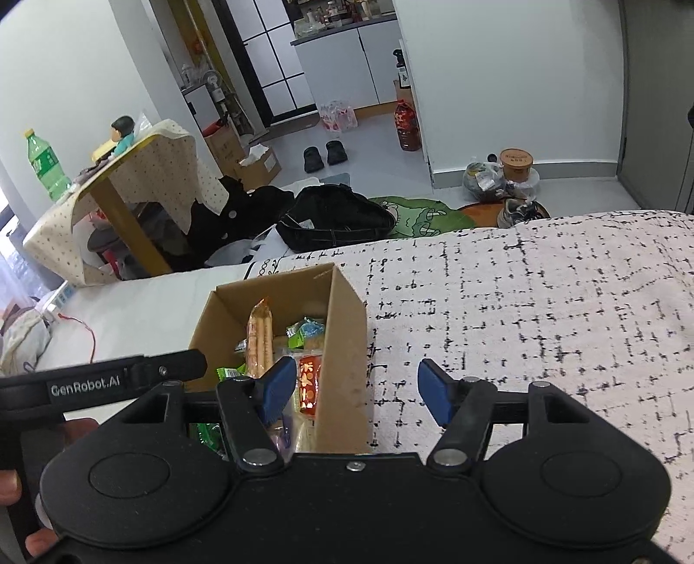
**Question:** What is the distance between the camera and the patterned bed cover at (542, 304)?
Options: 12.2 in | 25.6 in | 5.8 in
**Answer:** 12.2 in

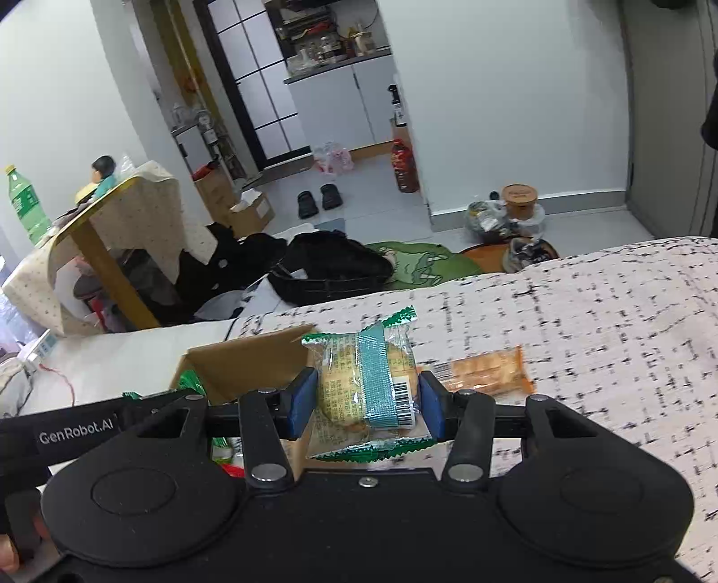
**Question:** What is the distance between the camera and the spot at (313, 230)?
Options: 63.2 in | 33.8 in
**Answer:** 63.2 in

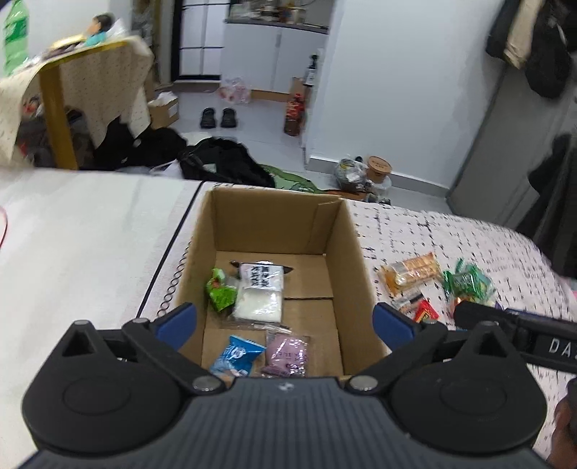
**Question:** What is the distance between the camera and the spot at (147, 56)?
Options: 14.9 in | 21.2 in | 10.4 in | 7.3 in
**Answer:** 21.2 in

